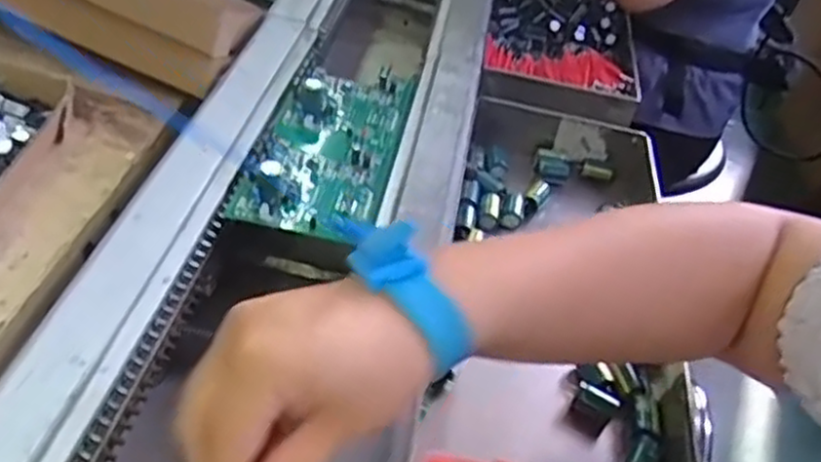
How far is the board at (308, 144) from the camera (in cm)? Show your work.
Edges: (383, 67), (328, 239)
Physical span ≈ 13.4 cm
Apparent span = sqrt((383 - 328)^2 + (239 - 67)^2) = 181 px
Focal length ≈ 740 px
Distance = focal length * physical span / apparent span = 740 * 13.4 / 181 = 54.8 cm
